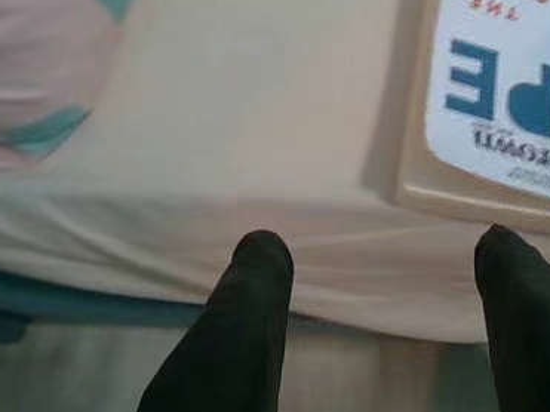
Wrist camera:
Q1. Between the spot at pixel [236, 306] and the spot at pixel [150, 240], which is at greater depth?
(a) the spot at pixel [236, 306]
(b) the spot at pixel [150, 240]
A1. b

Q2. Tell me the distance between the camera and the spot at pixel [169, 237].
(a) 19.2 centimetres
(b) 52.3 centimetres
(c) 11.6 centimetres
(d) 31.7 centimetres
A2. d

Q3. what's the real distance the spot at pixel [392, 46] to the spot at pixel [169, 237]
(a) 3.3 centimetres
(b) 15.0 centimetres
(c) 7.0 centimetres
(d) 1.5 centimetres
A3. b

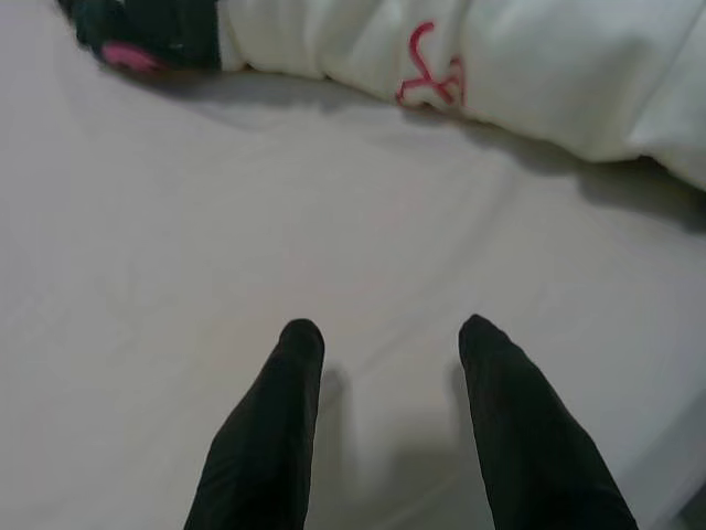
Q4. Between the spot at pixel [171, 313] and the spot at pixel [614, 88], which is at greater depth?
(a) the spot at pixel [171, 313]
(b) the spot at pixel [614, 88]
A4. a

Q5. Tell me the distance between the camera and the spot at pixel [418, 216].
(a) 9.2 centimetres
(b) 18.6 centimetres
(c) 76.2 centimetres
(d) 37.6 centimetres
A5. b

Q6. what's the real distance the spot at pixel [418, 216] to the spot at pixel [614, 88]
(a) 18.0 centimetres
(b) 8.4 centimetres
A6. b

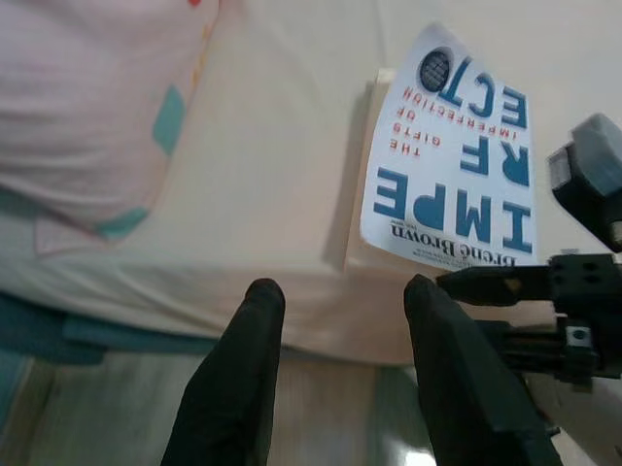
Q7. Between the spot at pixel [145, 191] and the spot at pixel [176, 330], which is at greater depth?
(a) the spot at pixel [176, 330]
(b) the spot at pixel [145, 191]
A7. a

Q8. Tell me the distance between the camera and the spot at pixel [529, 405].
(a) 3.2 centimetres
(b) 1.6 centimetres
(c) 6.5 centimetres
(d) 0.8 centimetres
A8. c

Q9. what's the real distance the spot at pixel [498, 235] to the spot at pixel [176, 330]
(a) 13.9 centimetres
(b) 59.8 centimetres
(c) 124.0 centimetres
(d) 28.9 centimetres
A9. d

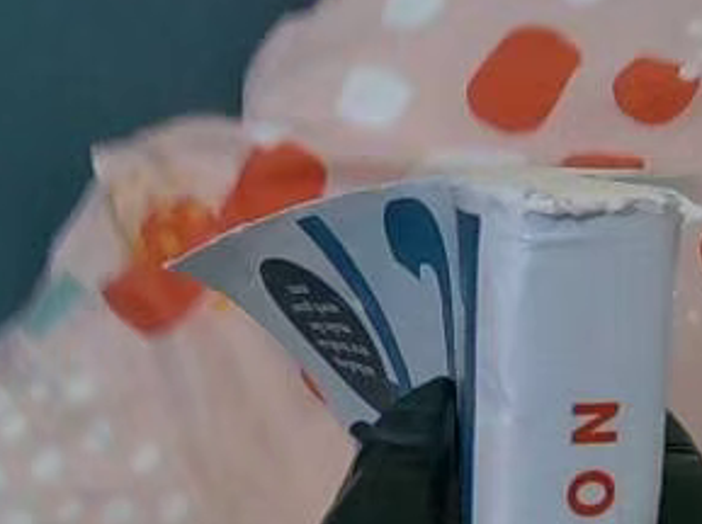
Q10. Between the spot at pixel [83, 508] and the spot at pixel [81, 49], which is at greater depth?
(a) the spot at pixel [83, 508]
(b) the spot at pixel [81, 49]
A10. b

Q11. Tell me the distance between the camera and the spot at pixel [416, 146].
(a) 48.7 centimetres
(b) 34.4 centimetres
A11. a

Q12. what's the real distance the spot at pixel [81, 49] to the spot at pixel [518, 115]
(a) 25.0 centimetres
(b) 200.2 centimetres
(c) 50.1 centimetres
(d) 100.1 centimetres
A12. a

